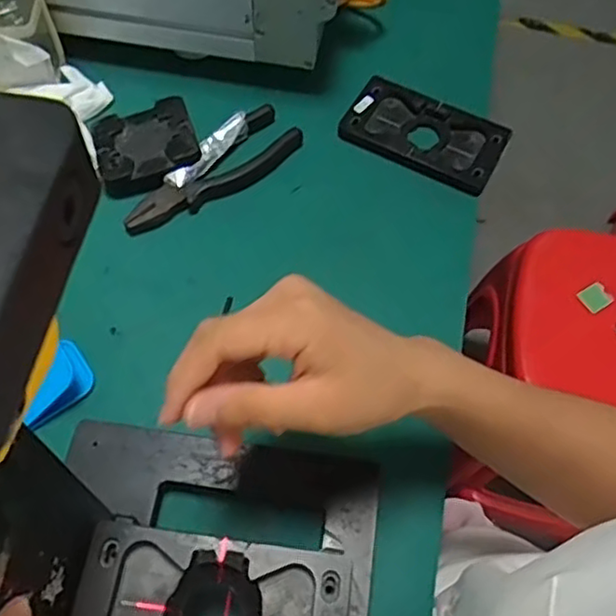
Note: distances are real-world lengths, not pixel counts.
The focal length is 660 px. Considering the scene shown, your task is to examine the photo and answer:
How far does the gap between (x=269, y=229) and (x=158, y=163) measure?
0.101m

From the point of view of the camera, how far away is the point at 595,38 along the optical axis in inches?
62.13

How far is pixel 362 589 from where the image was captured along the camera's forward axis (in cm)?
37.2

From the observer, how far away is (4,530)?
24.1 centimetres

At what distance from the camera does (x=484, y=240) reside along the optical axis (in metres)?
1.385

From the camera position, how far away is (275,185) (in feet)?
1.704

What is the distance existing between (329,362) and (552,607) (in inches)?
5.00

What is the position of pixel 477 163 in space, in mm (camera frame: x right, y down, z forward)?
(137, -117, 529)

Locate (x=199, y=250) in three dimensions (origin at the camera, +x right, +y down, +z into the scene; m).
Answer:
(-0.082, -0.044, 0.498)

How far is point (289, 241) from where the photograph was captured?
0.511 metres

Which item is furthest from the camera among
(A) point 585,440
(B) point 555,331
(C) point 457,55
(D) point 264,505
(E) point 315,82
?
(B) point 555,331

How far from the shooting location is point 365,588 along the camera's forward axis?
0.372 m

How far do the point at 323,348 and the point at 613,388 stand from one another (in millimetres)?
609

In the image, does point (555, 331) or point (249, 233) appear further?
point (555, 331)

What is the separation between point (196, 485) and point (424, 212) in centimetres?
26.5

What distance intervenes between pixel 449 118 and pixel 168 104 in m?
0.234

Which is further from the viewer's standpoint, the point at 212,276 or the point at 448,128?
the point at 448,128

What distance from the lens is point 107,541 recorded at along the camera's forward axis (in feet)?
1.085

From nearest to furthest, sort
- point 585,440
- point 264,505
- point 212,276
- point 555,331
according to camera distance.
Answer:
point 585,440, point 264,505, point 212,276, point 555,331

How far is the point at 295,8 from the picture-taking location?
49.1 centimetres

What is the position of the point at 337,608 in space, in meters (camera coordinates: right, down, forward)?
(0.014, 0.143, 0.317)

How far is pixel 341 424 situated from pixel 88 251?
276 millimetres

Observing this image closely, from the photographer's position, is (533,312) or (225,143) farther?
(533,312)
